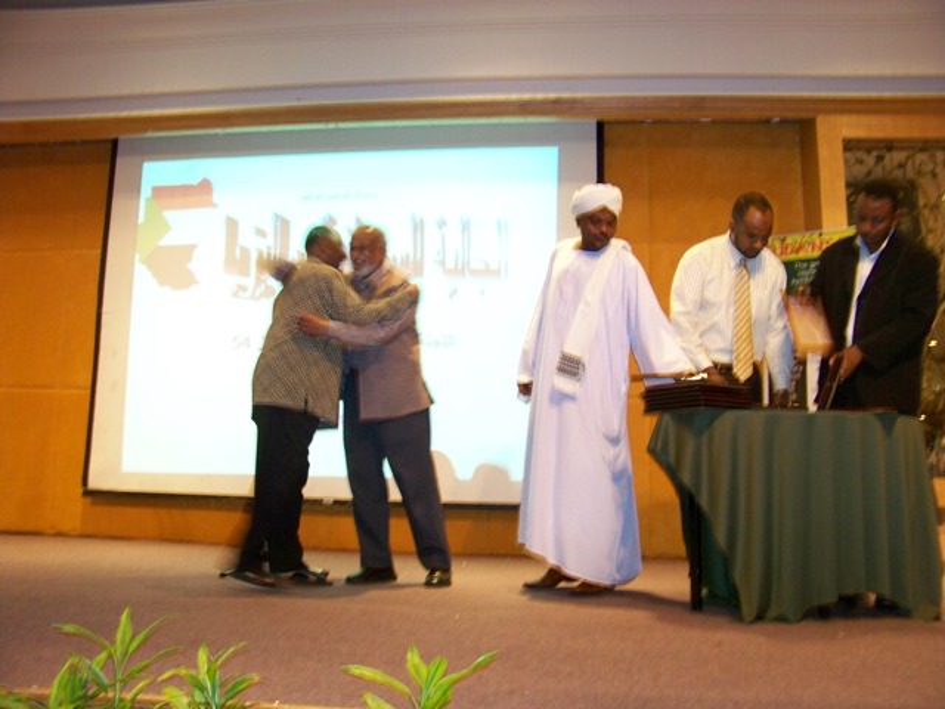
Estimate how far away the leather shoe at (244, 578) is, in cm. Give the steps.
Edges: (220, 571), (276, 583)
Actual size across the view ≈ 25.2 cm
Size in pixels = sqrt((276 - 220)^2 + (583 - 571)^2) = 57 px
Focal length ≈ 900 px
Depth = focal length * actual size / size in pixels = 900 * 25.2 / 57 = 397.9 cm
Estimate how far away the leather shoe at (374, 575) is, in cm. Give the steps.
Edges: (345, 578), (396, 575)
Actual size across the view ≈ 22.8 cm
Size in pixels = sqrt((396 - 345)^2 + (578 - 575)^2) = 51 px
Depth = focal length * actual size / size in pixels = 900 * 22.8 / 51 = 402.4 cm
